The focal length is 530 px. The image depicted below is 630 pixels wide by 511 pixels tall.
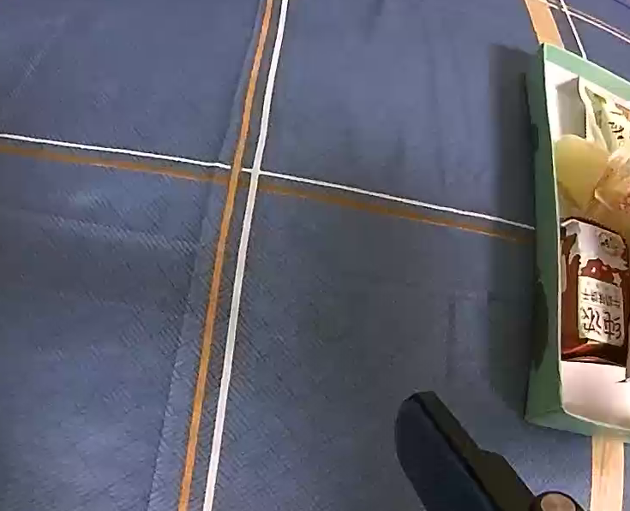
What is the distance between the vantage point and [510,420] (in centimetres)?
23.1

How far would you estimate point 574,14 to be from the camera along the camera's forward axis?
1.267 feet

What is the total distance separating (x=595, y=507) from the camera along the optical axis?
0.732 ft

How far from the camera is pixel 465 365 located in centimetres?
23.8

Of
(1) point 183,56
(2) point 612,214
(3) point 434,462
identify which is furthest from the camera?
(1) point 183,56

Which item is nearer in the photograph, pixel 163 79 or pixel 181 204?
pixel 181 204

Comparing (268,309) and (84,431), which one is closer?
(84,431)

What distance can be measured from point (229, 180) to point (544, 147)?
0.179 meters

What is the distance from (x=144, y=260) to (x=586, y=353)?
0.212m

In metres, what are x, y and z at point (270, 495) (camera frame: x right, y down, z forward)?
(-0.014, 0.097, 0.197)

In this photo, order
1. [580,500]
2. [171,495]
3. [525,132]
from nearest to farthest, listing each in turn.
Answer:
1. [171,495]
2. [580,500]
3. [525,132]

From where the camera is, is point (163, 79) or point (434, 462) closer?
point (434, 462)

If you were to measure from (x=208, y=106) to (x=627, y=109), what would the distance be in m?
0.291

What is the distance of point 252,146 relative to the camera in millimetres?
259

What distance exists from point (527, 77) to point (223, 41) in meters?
0.203

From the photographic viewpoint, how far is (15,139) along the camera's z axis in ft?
0.766

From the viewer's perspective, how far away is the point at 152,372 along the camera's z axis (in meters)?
0.205

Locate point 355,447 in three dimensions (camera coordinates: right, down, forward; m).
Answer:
(0.020, 0.080, 0.212)

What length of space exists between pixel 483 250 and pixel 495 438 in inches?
3.69

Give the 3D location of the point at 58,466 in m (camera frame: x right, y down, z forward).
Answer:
(-0.099, 0.087, 0.181)

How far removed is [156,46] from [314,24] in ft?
0.325

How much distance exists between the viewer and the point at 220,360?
0.703ft

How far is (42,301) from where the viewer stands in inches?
8.09
